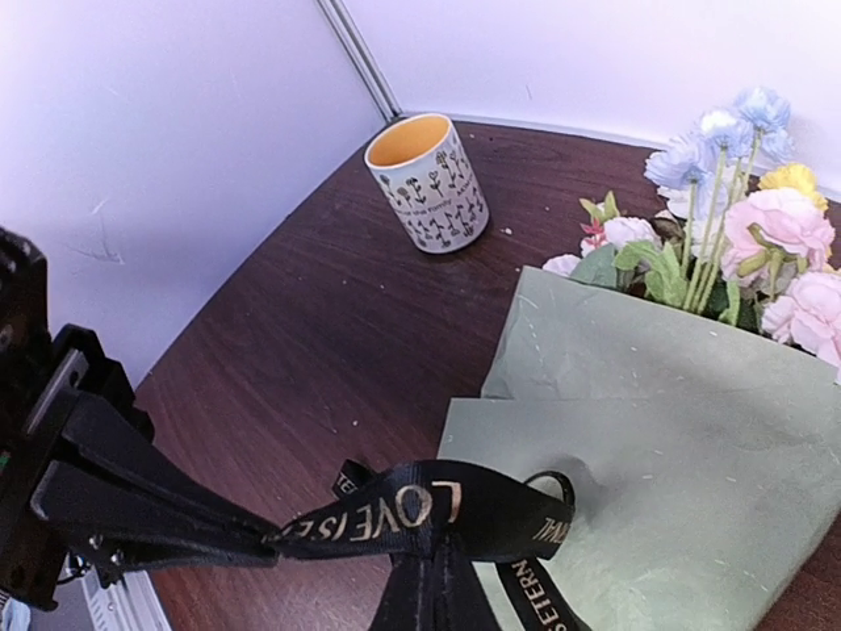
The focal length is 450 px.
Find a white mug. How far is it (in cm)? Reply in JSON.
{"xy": [418, 164], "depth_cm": 36.8}
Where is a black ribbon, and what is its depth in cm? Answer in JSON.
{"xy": [442, 515], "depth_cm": 8.9}
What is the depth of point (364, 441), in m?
0.362
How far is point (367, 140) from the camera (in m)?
0.772
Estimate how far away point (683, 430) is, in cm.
21.6
